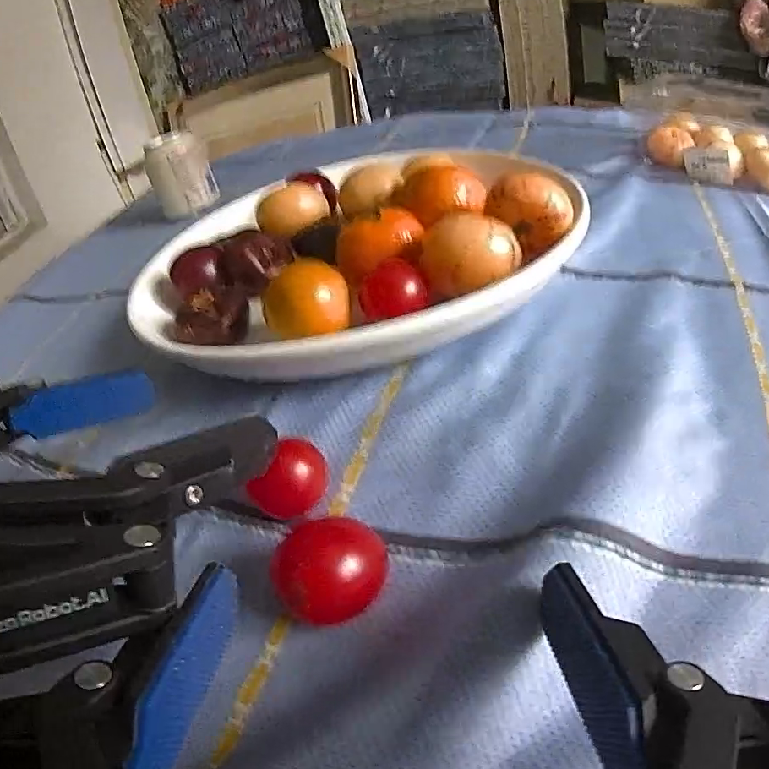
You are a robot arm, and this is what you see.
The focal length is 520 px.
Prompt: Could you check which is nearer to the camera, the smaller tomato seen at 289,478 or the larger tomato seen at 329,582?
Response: The larger tomato

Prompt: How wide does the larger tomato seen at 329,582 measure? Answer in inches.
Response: 1.3 inches

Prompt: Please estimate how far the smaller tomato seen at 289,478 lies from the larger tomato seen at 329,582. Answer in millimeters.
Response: 42 millimeters

